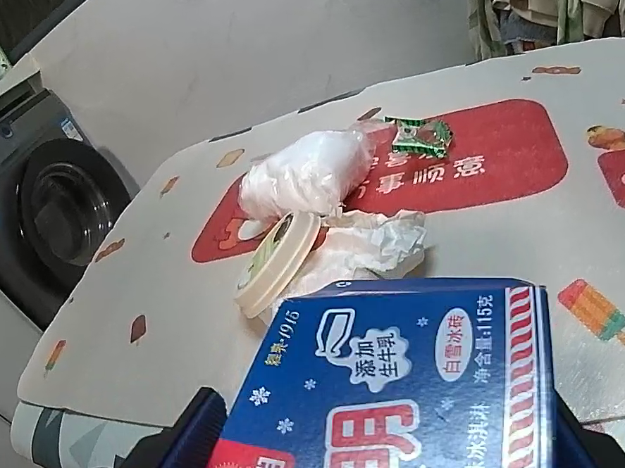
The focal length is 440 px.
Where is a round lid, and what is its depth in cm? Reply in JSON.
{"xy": [281, 264], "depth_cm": 27.3}
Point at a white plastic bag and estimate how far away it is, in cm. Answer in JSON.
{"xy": [306, 173], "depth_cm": 33.8}
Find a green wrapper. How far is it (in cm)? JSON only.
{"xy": [418, 133], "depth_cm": 37.8}
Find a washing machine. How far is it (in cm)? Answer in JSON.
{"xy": [39, 194], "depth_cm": 91.5}
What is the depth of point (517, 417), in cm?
8.6
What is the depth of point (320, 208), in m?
0.342
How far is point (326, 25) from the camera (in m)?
1.071
